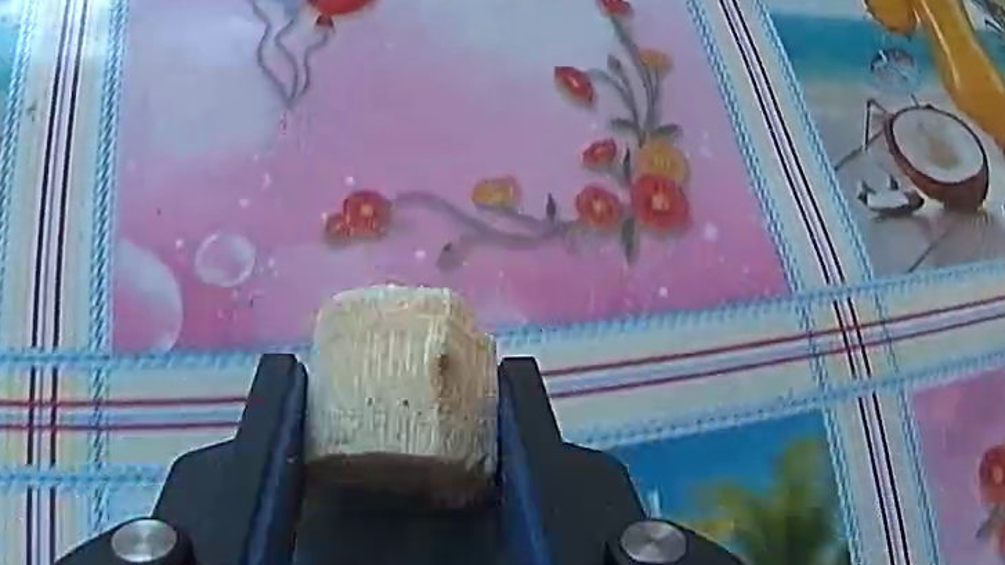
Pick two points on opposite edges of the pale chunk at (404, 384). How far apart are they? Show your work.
True size ≈ 2.7 cm
Edge pixels: (397, 491), (411, 287)
Size in the image = √((411 − 397)² + (491 − 287)²) = 204 px
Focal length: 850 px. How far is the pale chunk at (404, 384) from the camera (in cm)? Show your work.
Distance = focal length × true size ÷ size in the image = 850 × 2.7 ÷ 204 = 11.2 cm
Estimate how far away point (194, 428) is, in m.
0.118
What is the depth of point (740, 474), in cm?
12.4
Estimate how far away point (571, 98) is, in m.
0.158
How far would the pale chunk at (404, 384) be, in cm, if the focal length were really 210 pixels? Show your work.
Distance = focal length × true size ÷ size in the image = 210 × 2.7 ÷ 204 = 2.8 cm
